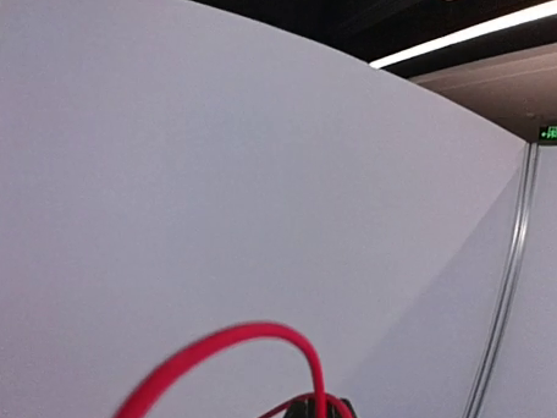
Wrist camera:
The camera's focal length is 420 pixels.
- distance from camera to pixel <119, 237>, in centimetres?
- Roughly 61.6 centimetres.
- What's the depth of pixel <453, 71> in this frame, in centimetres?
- Roughly 295.2 centimetres.
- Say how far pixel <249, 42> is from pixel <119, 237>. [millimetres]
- Roughly 380 millimetres.
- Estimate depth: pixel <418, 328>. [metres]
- Roughly 0.835 metres.
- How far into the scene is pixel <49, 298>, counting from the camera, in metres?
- Roughly 0.582 metres.
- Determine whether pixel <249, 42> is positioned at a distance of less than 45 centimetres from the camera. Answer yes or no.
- No.
